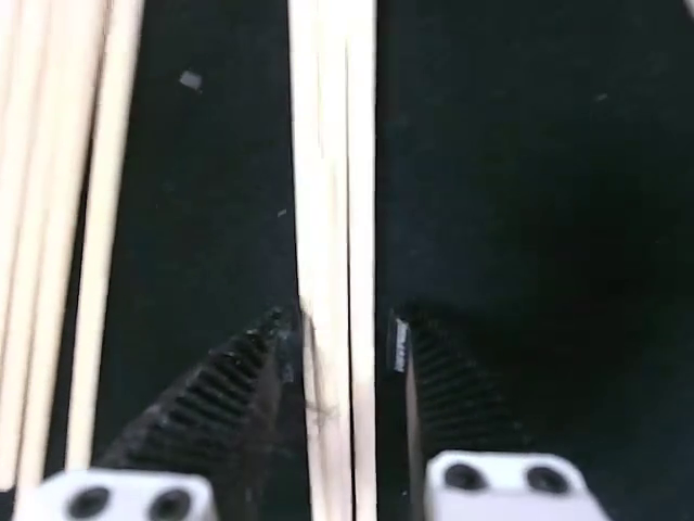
Q: Which has the larger depth value, the surface at (627, 45) or the surface at (138, 506)?
A: The surface at (627, 45)
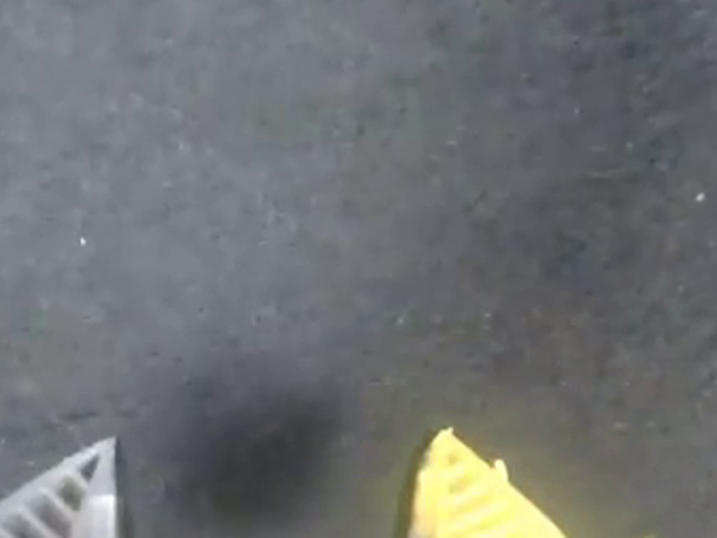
Q: Which has the larger depth value, the surface at (579, 536) or the surface at (490, 60)?
A: The surface at (579, 536)
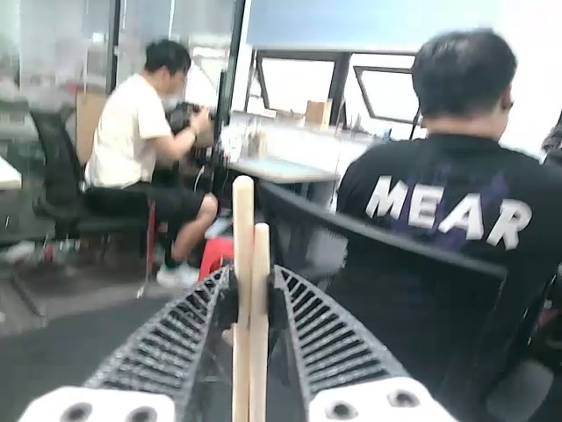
Q: Which has the larger depth value, the surface at (280, 200) or the surface at (535, 97)?
A: The surface at (535, 97)
